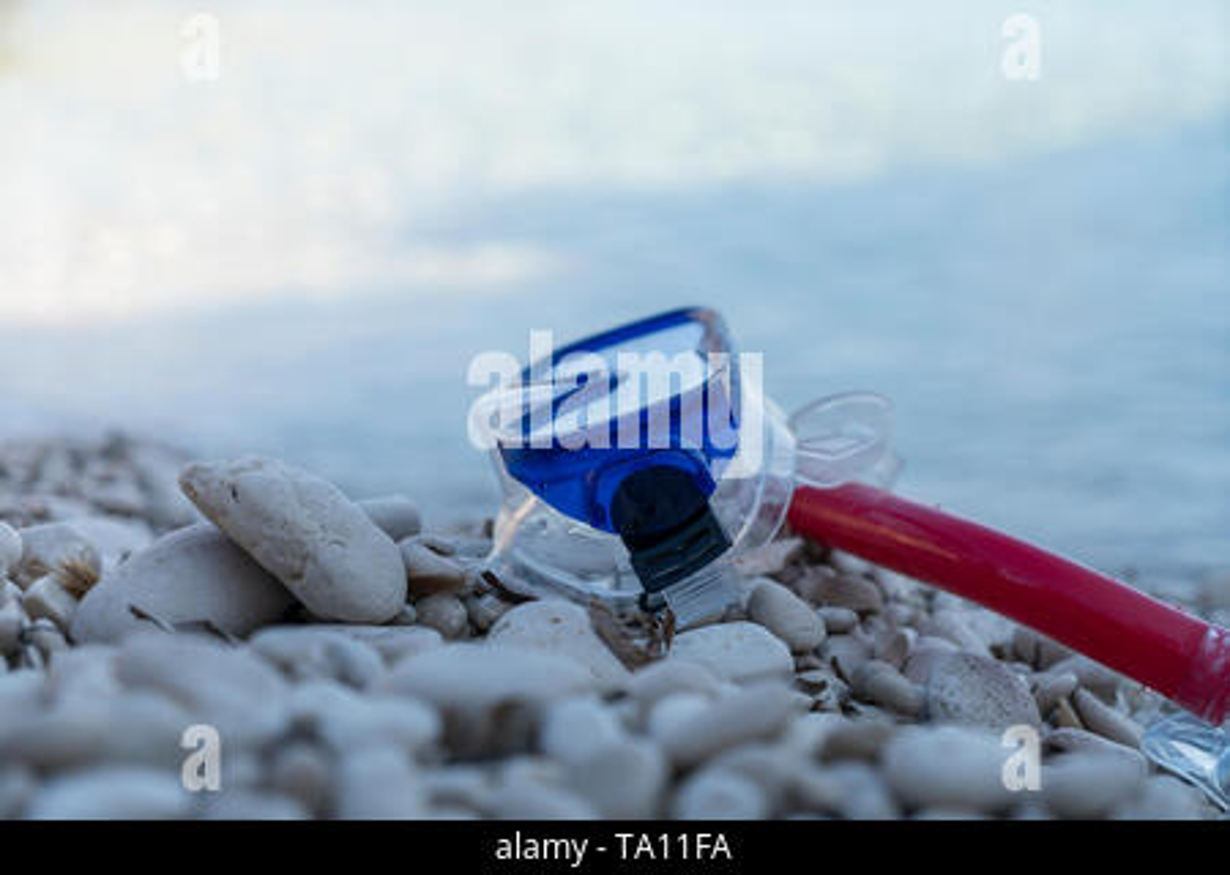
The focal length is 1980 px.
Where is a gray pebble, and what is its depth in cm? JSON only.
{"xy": [113, 797], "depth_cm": 60.4}
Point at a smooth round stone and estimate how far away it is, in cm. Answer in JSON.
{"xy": [302, 537], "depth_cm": 80.1}
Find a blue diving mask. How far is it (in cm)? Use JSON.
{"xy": [646, 468], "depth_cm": 84.6}
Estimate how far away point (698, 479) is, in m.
0.857
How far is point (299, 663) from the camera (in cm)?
69.8
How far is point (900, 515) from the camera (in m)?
0.948
